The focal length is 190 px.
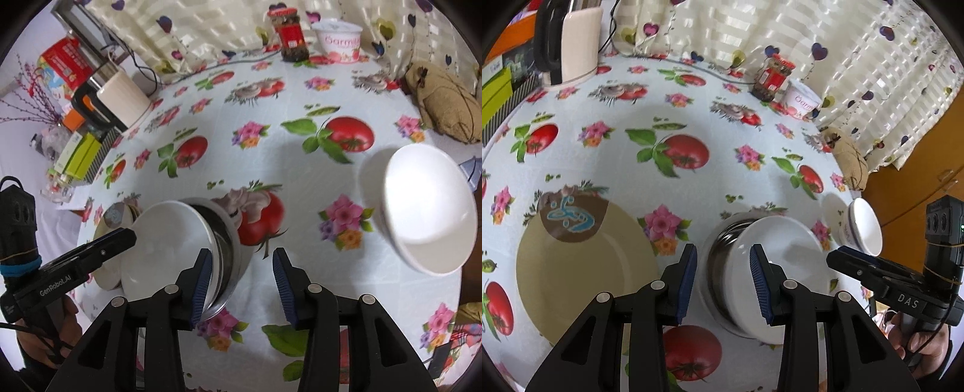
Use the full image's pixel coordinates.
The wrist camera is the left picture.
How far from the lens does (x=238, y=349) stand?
14.7 centimetres

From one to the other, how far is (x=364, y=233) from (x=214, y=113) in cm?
31.1

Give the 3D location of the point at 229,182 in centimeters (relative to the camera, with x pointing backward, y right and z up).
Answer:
(-23.5, -1.4, 2.8)

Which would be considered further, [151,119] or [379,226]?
[151,119]

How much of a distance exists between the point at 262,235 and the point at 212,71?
0.498 m

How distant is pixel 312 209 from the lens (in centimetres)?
18.1

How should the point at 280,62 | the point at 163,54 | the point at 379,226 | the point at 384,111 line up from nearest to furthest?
the point at 379,226
the point at 384,111
the point at 280,62
the point at 163,54

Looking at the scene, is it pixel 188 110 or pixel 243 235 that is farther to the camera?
pixel 188 110

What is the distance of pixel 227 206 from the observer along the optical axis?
0.221 meters

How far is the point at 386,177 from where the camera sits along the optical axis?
106 mm

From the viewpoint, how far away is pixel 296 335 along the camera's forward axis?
0.445 ft

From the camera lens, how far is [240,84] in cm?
33.7

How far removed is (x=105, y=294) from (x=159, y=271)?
0.234 metres

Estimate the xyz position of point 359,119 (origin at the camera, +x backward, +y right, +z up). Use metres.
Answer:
(-0.199, 0.166, 0.120)

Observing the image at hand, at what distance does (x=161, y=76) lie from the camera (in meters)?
0.485

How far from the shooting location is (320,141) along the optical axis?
0.209m

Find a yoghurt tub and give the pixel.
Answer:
[339,41]

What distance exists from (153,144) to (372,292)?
0.445 meters
